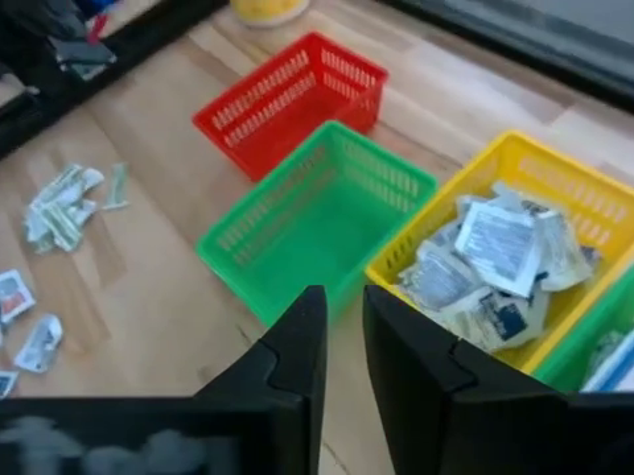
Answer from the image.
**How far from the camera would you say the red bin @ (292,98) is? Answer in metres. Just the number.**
0.449

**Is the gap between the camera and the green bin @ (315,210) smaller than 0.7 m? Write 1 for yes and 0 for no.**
1

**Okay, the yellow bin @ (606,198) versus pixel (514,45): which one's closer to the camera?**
yellow bin @ (606,198)

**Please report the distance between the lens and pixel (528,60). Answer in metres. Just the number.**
0.411

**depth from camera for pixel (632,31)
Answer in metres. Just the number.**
1.538

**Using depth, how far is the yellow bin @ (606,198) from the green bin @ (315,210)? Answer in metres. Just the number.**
0.216

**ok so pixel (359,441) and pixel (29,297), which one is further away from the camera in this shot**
pixel (29,297)

